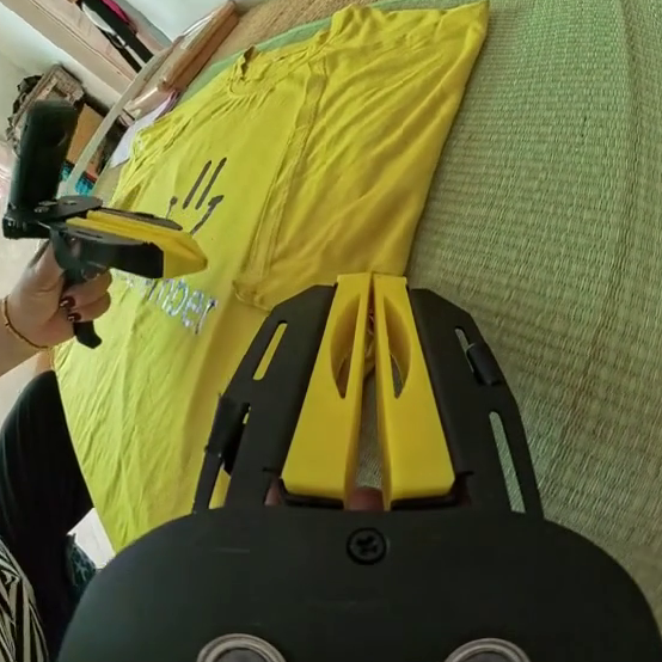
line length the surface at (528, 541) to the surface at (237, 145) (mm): 514
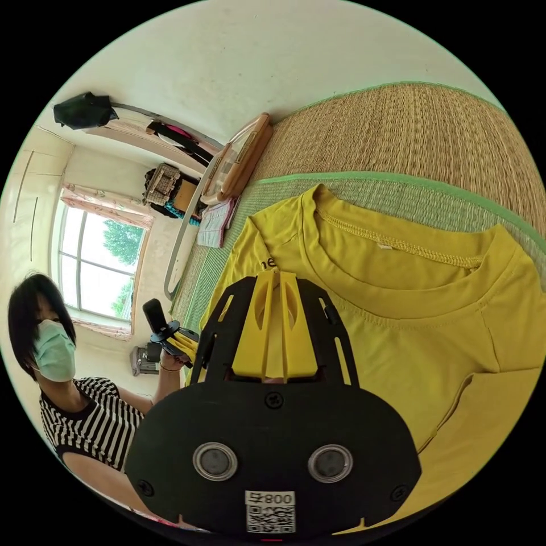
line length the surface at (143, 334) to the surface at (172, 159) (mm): 4235
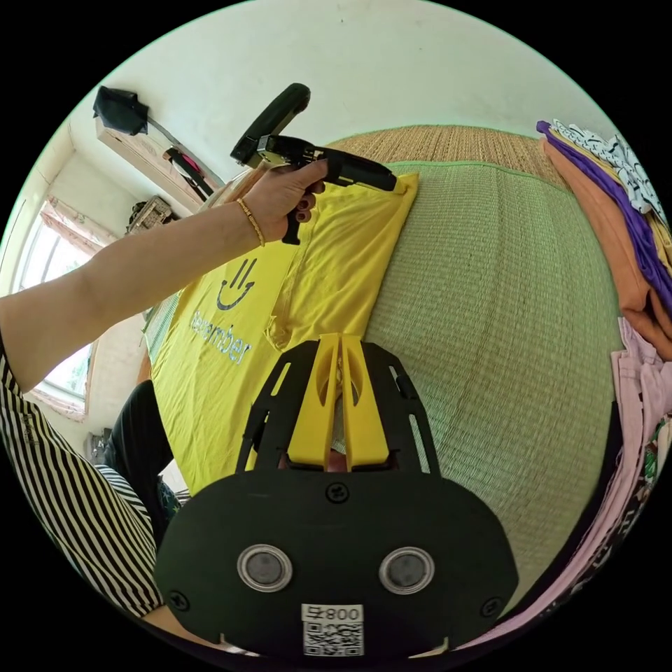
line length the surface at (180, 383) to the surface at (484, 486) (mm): 624
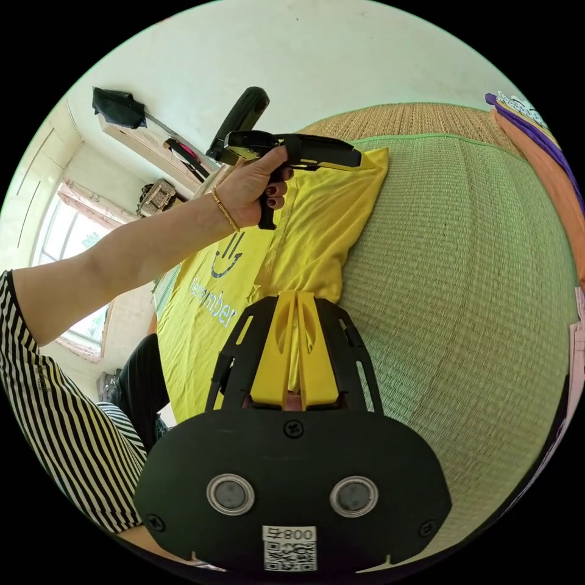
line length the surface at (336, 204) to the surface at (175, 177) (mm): 2839
